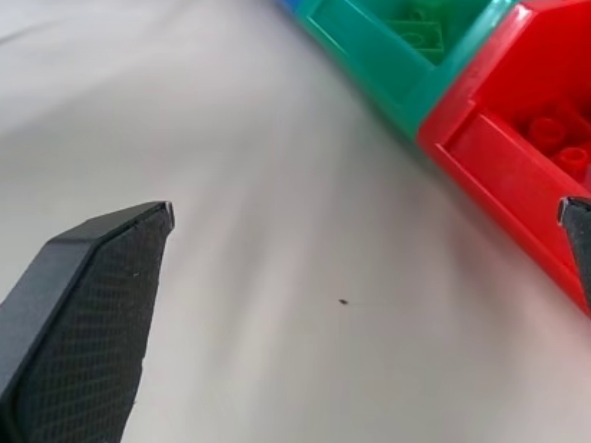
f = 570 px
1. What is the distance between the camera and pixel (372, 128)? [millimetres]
279 millimetres
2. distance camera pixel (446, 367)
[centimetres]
19 centimetres
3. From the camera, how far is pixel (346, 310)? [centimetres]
21 centimetres
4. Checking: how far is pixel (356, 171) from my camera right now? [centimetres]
26 centimetres
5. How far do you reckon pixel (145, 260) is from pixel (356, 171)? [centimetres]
18 centimetres
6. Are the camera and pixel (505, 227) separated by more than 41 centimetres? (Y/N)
N
